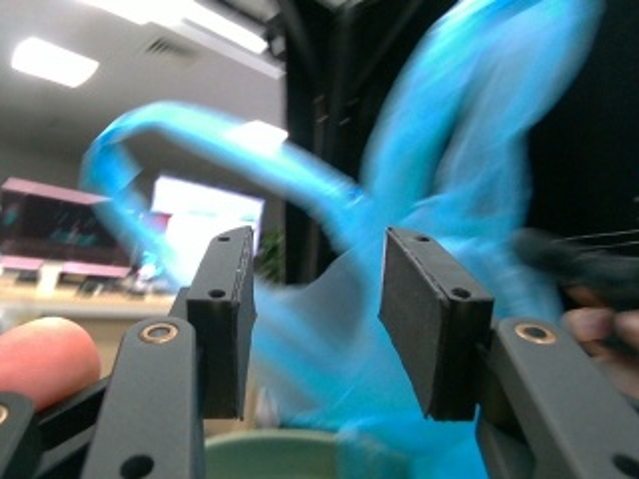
What distance is the spot at (70, 252) from the camera at? In this image, the depth of the spot at (70, 252) is roughly 1.89 meters.
Of the two, the spot at (52, 110) and the spot at (298, 220), which one is farther back? Out of the spot at (52, 110) and the spot at (298, 220), the one further from the camera is the spot at (52, 110).
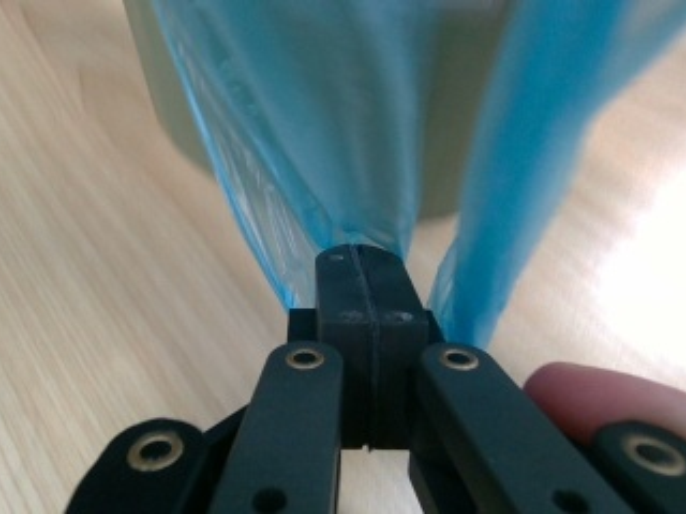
What distance is the spot at (354, 322) from the camera at? In this image, the depth of the spot at (354, 322) is roughly 0.08 meters.
Of the two, the spot at (288, 491) and the spot at (404, 418), which one is farther back? Out of the spot at (288, 491) and the spot at (404, 418), the one further from the camera is the spot at (404, 418).
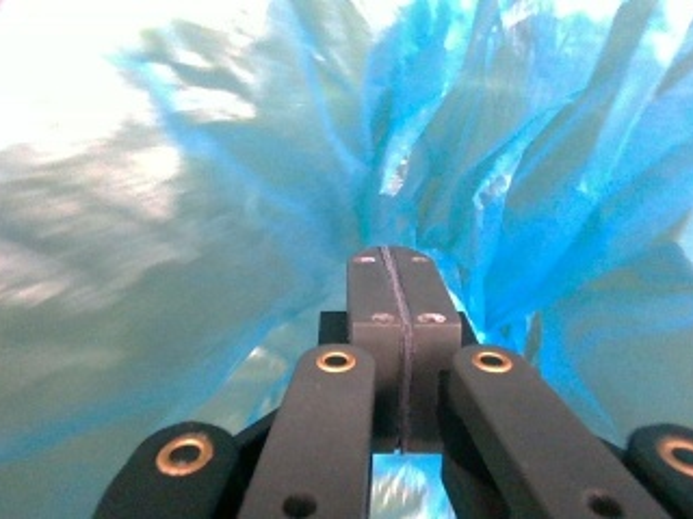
What distance is the spot at (423, 349) from the camera at? In this image, the depth of the spot at (423, 349) is roughly 0.08 meters.
Of the two, the spot at (449, 331) and the spot at (570, 455), which one is farther back? Out of the spot at (449, 331) and the spot at (570, 455), the one further from the camera is the spot at (449, 331).
